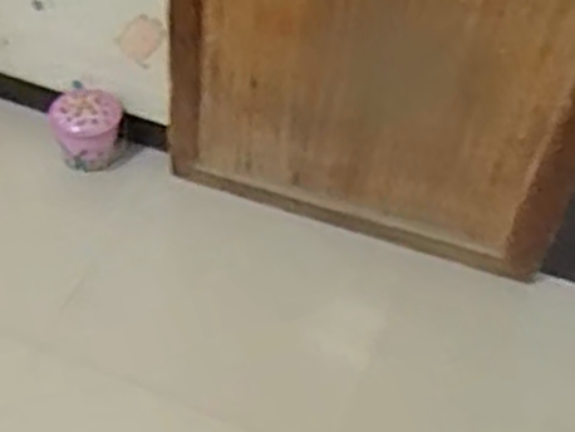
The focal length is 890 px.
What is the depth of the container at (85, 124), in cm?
189.1
